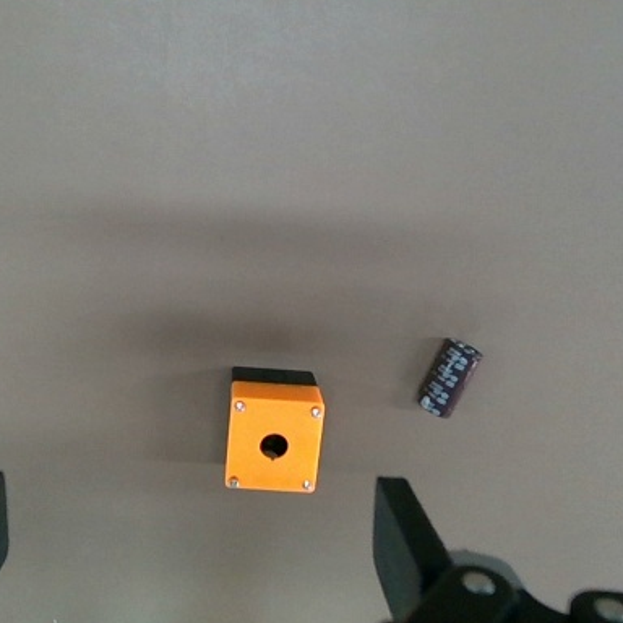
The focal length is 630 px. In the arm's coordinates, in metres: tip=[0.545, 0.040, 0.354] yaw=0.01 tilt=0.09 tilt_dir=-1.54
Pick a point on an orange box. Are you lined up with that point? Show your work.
Orange box: pixel (274, 435)
Spot straight below the gripper: (219, 249)
Offset right in the image ≈ 0.043 m
Offset up in the image ≈ -0.144 m
Image right, in the arm's axes = (cos(yaw), sin(yaw)) = (cos(0.01), sin(0.01)) = (1.000, 0.010)
Image up, in the arm's axes = (-sin(yaw), cos(yaw)) = (-0.010, 1.000)
Move = offset right * image right + offset up * image up = 0.043 * (1.000, 0.010) + (-0.144) * (-0.010, 1.000) = (0.044, -0.144) m
Goal = tip + move = (0.545, 0.040) + (0.044, -0.144) = (0.589, -0.104) m
Distance to move = sqrt(0.044^2 + (-0.144)^2) = 0.151 m
Lined up (within 0.02 m)? 0.151 >= 0.02, so no
